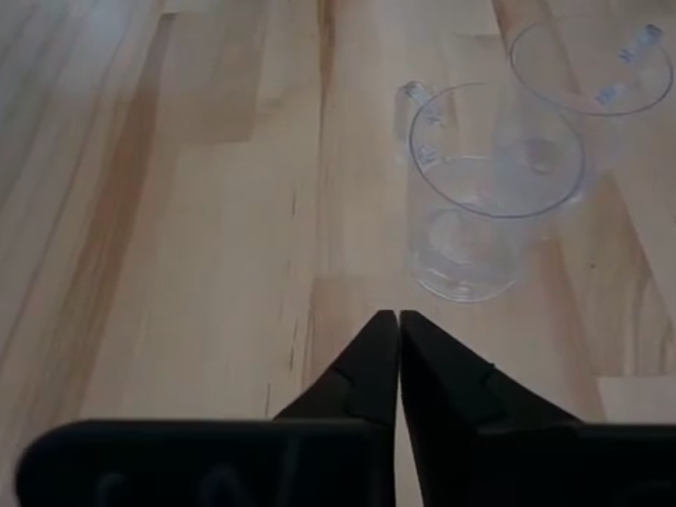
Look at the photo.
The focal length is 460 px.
Of the pair pixel x=27, y=249 and pixel x=459, y=96, the one farther out is pixel x=459, y=96.
Between pixel x=485, y=178 and pixel x=193, y=68, the one closer to the camera is pixel x=485, y=178.
The estimated depth of pixel x=341, y=193 from the camera is 0.28 m.
From where the picture was taken, pixel x=26, y=207 is about 0.30 m away.
Looking through the camera, pixel x=402, y=254 is about 0.26 m away.
Going straight from pixel x=402, y=254 to pixel x=485, y=178 covers 0.08 m.
